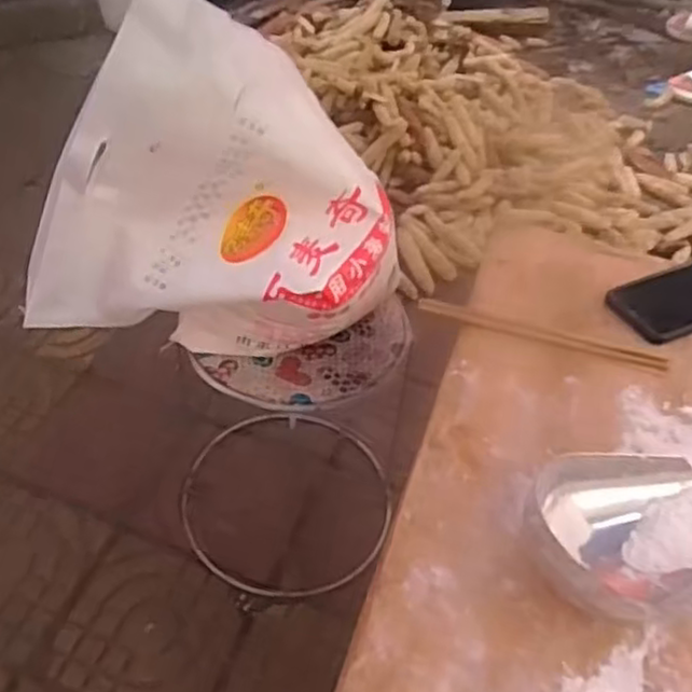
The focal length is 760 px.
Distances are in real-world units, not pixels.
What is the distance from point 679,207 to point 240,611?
1419 mm

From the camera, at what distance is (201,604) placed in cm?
114.5

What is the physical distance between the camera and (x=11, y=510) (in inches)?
47.60

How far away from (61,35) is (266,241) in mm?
1827

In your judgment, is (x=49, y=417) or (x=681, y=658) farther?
(x=49, y=417)

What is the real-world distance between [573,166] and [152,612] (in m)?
1.464

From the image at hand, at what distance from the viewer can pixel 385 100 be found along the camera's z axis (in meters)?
1.842

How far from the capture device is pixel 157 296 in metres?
0.803

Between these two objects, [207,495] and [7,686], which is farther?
[207,495]

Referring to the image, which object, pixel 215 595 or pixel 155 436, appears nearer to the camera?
pixel 215 595

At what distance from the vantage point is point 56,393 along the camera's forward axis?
1.400m

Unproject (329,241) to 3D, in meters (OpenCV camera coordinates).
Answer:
(-0.019, -0.112, 0.813)

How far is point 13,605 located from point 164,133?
0.785 m

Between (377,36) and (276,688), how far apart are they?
1.711 m

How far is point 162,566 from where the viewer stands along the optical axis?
3.866 feet

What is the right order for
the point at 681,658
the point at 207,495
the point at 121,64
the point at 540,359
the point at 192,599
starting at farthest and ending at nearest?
1. the point at 207,495
2. the point at 192,599
3. the point at 540,359
4. the point at 121,64
5. the point at 681,658

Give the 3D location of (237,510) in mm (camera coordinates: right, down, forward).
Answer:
(-181, 271, 1248)

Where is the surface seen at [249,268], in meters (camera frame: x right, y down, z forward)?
(-0.104, -0.082, 0.799)

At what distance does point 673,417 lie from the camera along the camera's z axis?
0.709 m

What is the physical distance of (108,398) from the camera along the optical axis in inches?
55.17

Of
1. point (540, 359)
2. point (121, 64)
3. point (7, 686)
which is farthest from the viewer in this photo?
point (7, 686)

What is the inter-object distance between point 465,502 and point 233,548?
0.672 m

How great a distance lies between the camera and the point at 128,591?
1.146 meters
